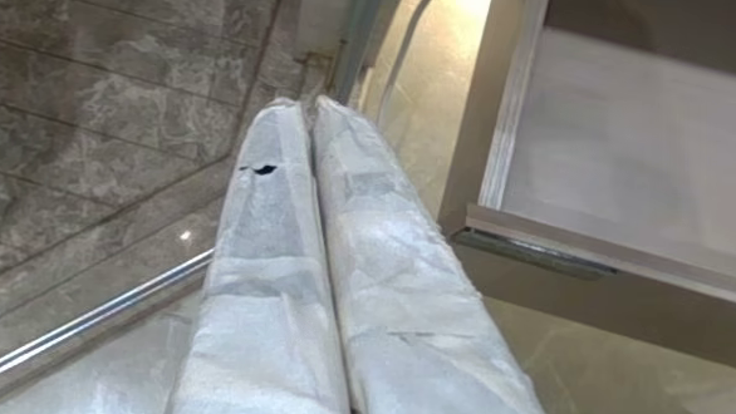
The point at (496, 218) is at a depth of 60 cm.
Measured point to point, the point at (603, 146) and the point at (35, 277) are 60 cm apart.
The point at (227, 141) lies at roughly 92 cm from the camera.
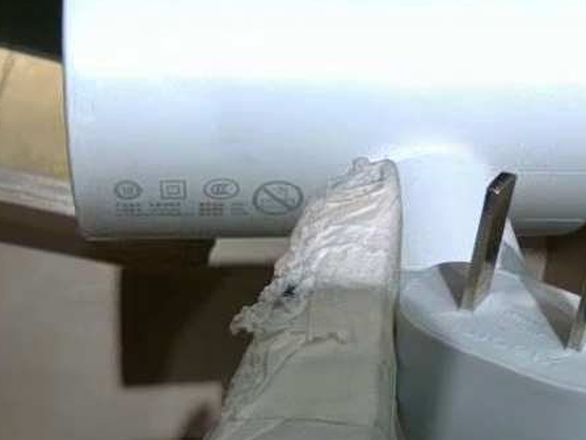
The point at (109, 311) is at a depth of 57 cm.
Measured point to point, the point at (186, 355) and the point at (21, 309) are 11 cm apart.
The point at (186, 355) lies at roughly 57 cm from the camera.
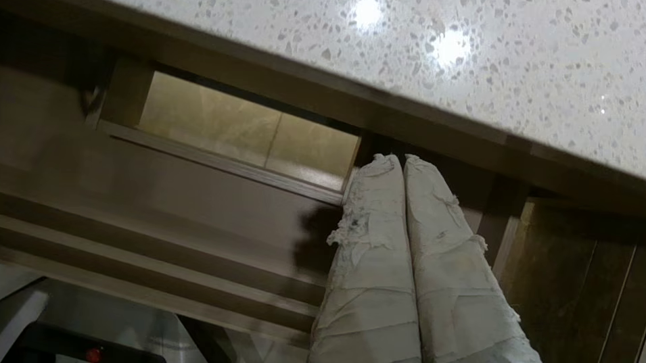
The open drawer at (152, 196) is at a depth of 80 cm.
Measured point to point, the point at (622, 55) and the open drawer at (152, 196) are 75 cm apart.
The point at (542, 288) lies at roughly 72 cm from the camera.
